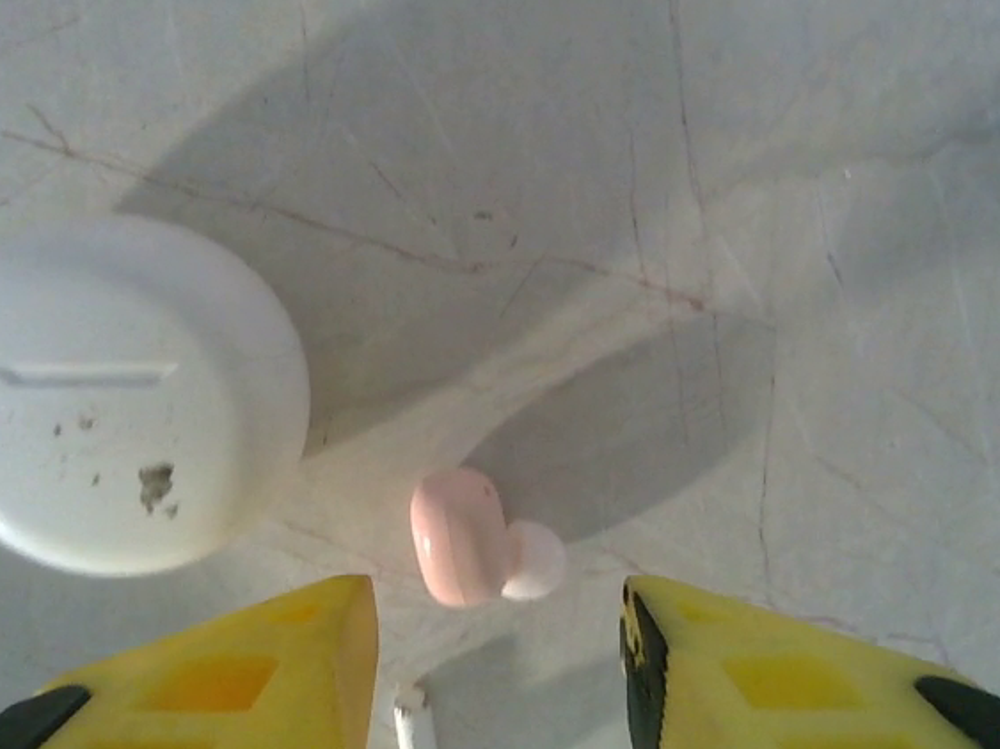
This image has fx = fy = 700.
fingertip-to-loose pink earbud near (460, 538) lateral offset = 0.6 centimeters to the left.
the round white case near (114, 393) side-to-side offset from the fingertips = 4.7 centimeters to the left.
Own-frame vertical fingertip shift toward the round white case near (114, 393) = Up.
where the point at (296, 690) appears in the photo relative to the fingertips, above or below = Below.
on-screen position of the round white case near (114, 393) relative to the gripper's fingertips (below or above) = Above.
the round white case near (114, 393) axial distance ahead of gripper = 0.6 centimeters.
